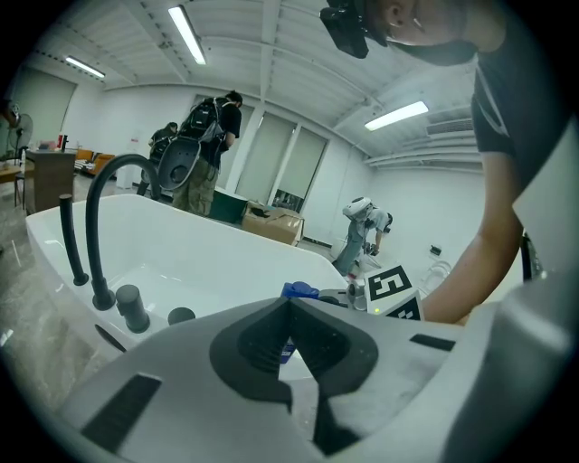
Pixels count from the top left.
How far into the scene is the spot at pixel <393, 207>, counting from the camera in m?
Looking through the camera, the spot at pixel <393, 207> is about 2.65 m away.
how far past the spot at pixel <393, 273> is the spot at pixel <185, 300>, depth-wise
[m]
The range offset of the spot at pixel <185, 300> beyond the spot at pixel <393, 273> is 0.51 m.
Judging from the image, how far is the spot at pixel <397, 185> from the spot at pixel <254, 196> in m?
The spot at pixel <254, 196> lies at a distance from the spot at pixel <397, 185> of about 3.44 m.
